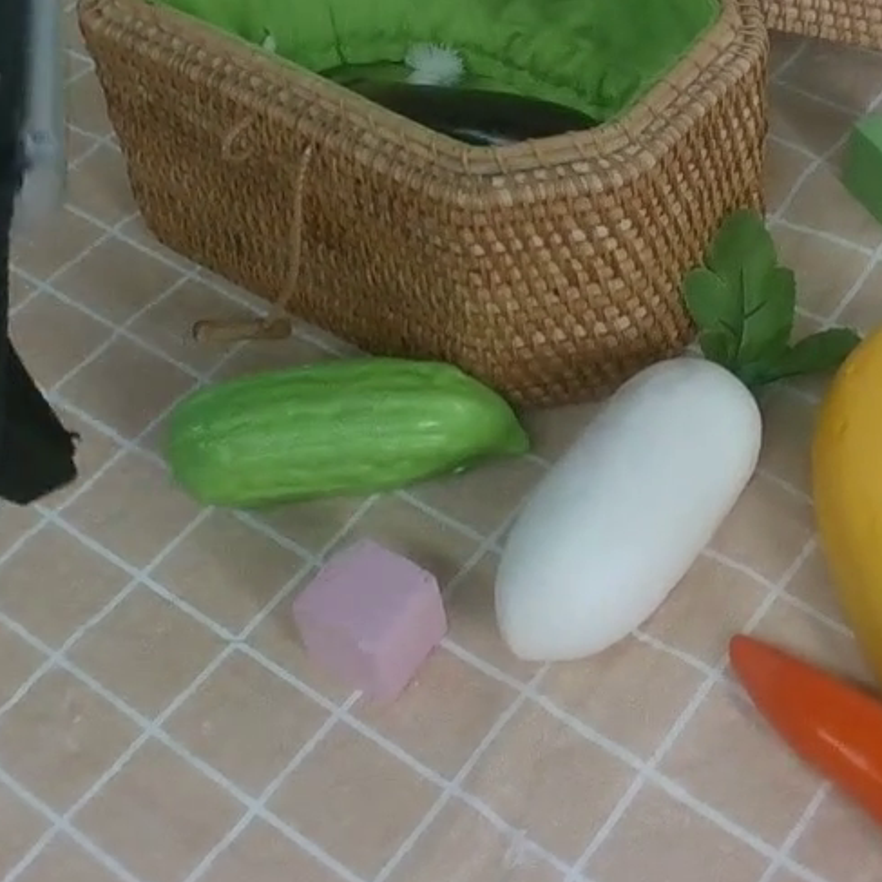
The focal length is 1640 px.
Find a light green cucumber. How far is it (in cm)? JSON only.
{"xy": [332, 428], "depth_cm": 58.9}
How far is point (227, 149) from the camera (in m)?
0.620
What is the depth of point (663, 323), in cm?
61.8
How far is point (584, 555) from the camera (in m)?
0.532
